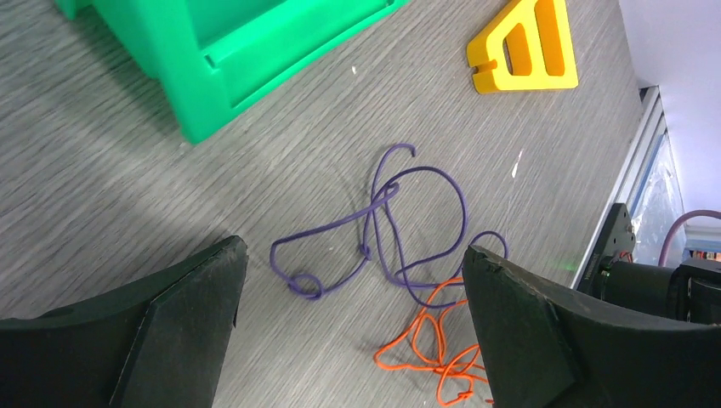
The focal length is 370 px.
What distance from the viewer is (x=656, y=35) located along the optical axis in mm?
461

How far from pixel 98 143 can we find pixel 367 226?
121 mm

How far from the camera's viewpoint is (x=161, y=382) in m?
0.086

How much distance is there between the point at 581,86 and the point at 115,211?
0.396 meters

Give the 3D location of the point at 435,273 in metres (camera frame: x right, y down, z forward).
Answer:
(0.048, 0.044, 0.233)

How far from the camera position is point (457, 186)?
0.242 m

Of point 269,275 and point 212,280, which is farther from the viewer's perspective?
point 269,275

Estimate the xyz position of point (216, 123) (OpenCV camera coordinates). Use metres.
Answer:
(-0.045, -0.025, 0.115)

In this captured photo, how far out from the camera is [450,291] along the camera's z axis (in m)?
0.243

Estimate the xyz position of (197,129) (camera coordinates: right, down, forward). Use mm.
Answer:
(-49, -23, 111)

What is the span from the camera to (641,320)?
69 mm

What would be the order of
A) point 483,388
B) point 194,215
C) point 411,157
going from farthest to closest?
point 483,388 > point 411,157 > point 194,215

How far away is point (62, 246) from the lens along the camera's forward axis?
0.391 ft

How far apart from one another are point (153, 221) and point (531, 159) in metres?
0.278

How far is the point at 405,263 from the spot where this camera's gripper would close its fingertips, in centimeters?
7.5

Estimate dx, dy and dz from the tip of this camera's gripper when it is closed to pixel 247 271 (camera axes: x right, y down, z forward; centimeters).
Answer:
(-4.5, 1.0, 0.9)

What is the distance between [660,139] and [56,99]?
0.653m

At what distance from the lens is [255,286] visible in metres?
0.161

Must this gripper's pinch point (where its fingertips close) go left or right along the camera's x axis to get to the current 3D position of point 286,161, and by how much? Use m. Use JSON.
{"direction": "left", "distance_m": 0.031}

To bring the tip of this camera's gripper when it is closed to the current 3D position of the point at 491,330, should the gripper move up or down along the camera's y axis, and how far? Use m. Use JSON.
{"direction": "down", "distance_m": 0.021}

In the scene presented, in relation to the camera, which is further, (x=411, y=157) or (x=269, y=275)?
(x=411, y=157)

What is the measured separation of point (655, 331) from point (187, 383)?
0.344ft

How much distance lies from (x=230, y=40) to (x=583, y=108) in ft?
1.203

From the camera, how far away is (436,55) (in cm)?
22.6

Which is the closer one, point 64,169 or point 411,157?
point 64,169

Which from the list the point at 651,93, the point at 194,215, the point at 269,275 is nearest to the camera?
the point at 194,215

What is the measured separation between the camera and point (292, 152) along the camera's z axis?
16.9 centimetres
